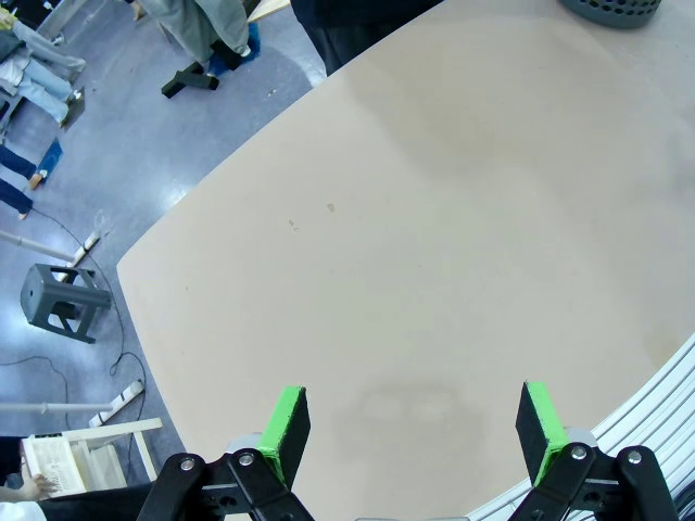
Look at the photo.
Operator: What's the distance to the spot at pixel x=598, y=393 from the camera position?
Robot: The camera is 34.8 centimetres from the spot at pixel x=598, y=393.
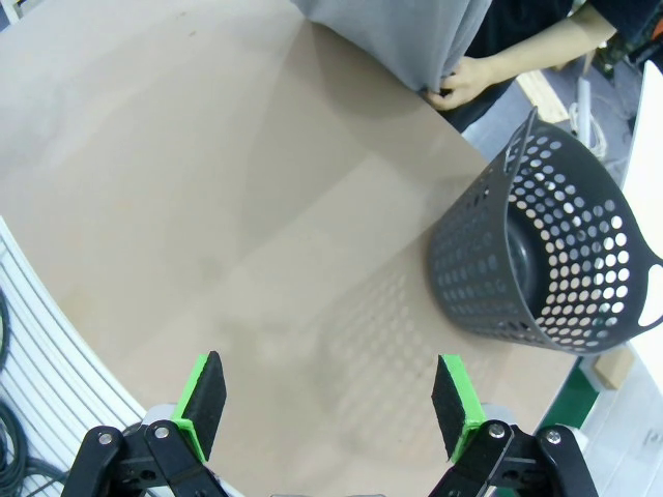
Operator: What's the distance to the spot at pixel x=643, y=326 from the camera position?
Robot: The camera is 29.3 centimetres from the spot at pixel x=643, y=326.
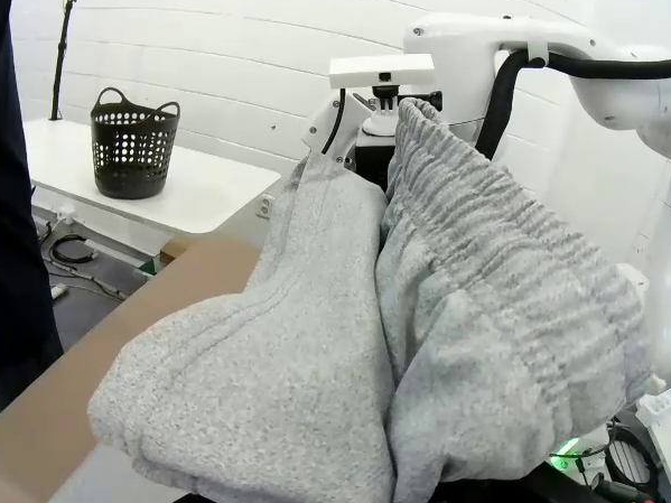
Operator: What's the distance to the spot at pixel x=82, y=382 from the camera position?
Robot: The camera is 41.2 centimetres from the spot at pixel x=82, y=382.
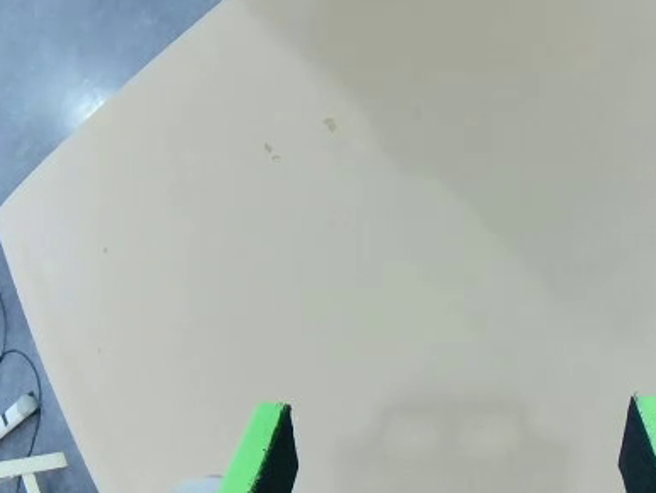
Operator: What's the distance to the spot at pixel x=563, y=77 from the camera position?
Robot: The camera is 42.9 centimetres from the spot at pixel x=563, y=77.
